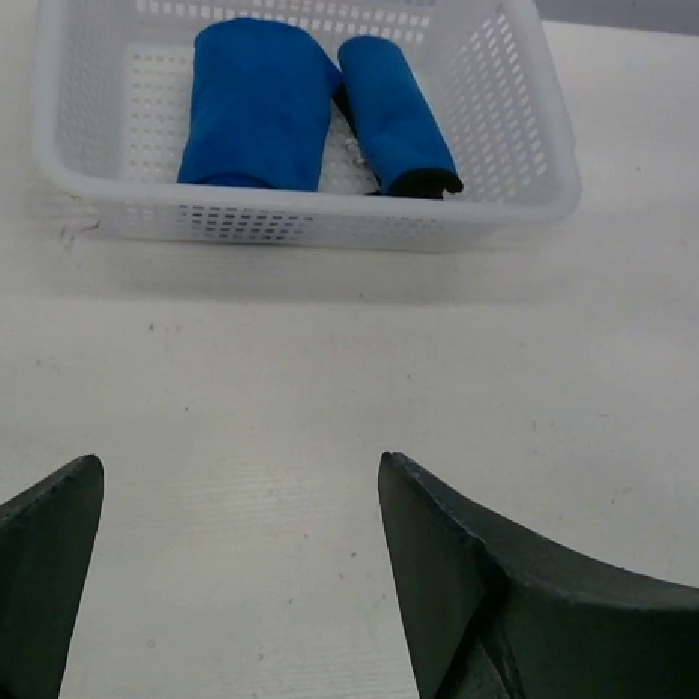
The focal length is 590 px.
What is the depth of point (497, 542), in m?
0.09
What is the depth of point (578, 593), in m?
0.06
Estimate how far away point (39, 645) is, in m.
0.10
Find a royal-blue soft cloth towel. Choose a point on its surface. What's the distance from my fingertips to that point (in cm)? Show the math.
Where the fingertips would meet: pixel (237, 464), depth ≈ 14.8 cm
Royal-blue soft cloth towel: pixel (267, 81), depth ≈ 40.6 cm
Ahead = object depth − fingertip depth = 40.6 − 14.8 = 25.8 cm
Right of the fingertips ≈ 0.7 cm
Down from the fingertips ≈ -22.4 cm
Distance = √(ahead² + right² + down²) = √(25.8² + 0.7² + (-22.4)²) = 34.2 cm
